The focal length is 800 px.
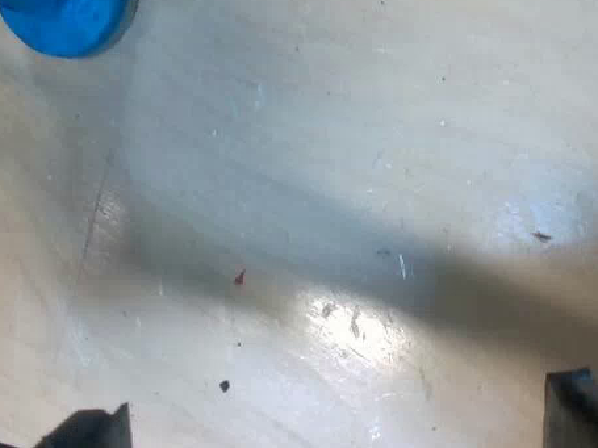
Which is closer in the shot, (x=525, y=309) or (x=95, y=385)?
(x=525, y=309)

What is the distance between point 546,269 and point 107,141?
15.2 centimetres

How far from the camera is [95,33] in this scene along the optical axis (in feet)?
0.875

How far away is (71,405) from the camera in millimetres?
295

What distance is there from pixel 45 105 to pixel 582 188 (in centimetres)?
18.4

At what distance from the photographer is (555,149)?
0.736 ft

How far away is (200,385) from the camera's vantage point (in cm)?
27.4

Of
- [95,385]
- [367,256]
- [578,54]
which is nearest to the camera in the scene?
[578,54]

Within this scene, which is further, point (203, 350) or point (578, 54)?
point (203, 350)

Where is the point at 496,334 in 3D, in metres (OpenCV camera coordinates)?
(0.058, 0.032, 0.234)

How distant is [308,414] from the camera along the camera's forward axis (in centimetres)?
25.9

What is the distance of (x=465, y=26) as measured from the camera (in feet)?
0.761

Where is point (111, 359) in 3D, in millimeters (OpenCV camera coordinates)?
(-67, 48, 287)

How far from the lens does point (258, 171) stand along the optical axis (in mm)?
260

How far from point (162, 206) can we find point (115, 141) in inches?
1.13

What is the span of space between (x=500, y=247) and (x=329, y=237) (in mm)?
53

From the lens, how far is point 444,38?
0.234m

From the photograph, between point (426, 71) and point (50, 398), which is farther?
point (50, 398)

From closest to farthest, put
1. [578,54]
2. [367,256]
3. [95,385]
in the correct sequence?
[578,54]
[367,256]
[95,385]

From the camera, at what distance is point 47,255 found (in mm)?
294

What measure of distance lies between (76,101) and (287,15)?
0.273 ft

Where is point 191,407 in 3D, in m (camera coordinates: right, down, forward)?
(-0.037, 0.064, 0.276)
